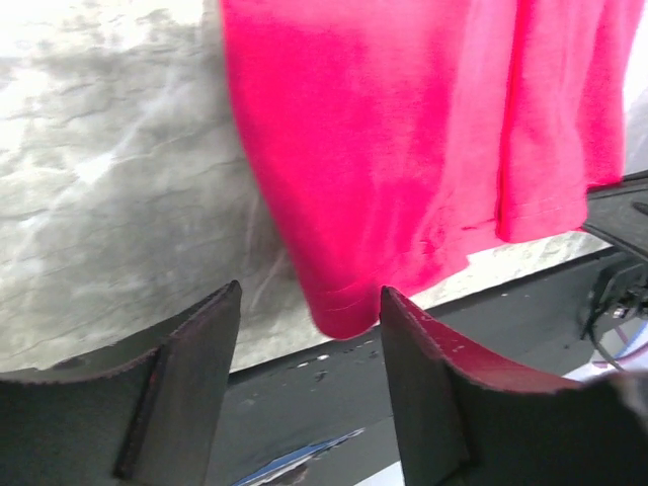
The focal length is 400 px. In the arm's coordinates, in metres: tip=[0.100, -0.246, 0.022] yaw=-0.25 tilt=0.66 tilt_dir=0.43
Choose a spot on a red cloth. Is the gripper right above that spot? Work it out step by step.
Red cloth: at (419, 134)
Going straight down, the gripper lands at: (301, 287)
Gap right in the image ~ 0.051 m
Gap up in the image ~ 0.052 m
Image right, in the arm's axes = (cos(yaw), sin(yaw)) = (cos(-0.25), sin(-0.25)) = (0.969, -0.247)
Image up, in the arm's axes = (-sin(yaw), cos(yaw)) = (0.247, 0.969)
Move = gap right * image right + gap up * image up = 0.051 * (0.969, -0.247) + 0.052 * (0.247, 0.969) = (0.062, 0.038) m
Goal = tip + move = (0.100, -0.246) + (0.062, 0.038) = (0.162, -0.208) m
Distance to move = sqrt(0.062**2 + 0.038**2) = 0.073 m
Lined up (within 0.02 m)? 0.073 >= 0.02, so no
